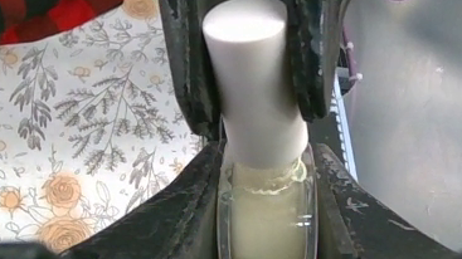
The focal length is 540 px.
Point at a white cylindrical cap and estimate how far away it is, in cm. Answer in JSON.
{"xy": [244, 24], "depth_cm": 9.4}
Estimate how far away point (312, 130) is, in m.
0.545
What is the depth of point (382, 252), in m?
0.077
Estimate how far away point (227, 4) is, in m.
0.099
